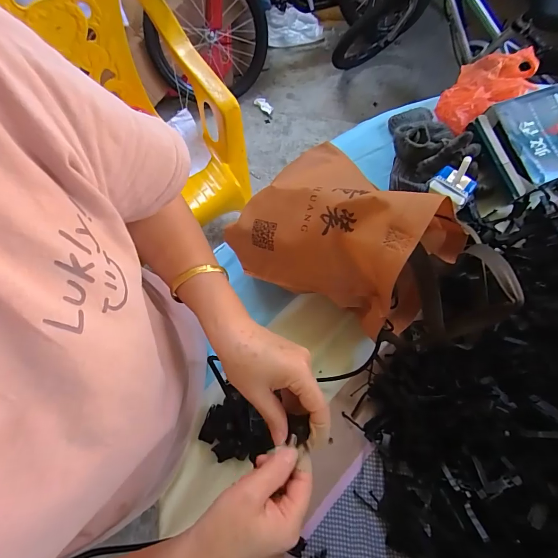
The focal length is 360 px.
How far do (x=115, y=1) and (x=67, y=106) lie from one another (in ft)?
3.133

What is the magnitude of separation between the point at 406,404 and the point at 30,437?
395 millimetres

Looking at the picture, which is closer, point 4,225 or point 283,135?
point 4,225

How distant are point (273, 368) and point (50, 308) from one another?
6.73 inches

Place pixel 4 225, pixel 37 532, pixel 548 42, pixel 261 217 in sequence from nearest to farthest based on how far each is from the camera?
pixel 4 225 → pixel 37 532 → pixel 261 217 → pixel 548 42

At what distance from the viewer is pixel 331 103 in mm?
1744

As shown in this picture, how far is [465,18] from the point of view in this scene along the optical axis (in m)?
1.785

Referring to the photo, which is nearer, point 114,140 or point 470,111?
point 114,140

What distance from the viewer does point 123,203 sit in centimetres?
26.8

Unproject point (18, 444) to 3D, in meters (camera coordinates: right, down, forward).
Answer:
(-0.132, 0.084, 0.179)

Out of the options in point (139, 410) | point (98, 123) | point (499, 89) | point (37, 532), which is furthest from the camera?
point (499, 89)

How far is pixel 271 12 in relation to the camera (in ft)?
6.103

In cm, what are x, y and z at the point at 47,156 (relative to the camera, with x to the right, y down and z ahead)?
(-11.9, -6.3, 18.4)

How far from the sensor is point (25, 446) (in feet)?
0.596

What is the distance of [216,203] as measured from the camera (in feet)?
3.474

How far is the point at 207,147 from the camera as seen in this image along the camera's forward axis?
3.653 ft

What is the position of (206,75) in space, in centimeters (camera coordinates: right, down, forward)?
(-19.0, -53.6, 94.9)

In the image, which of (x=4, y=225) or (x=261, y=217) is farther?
(x=261, y=217)

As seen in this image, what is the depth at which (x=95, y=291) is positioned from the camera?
0.671 ft

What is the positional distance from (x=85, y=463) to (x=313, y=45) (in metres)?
2.112

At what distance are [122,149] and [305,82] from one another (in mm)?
1836

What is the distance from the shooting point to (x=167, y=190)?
303mm

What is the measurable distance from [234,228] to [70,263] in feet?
0.972
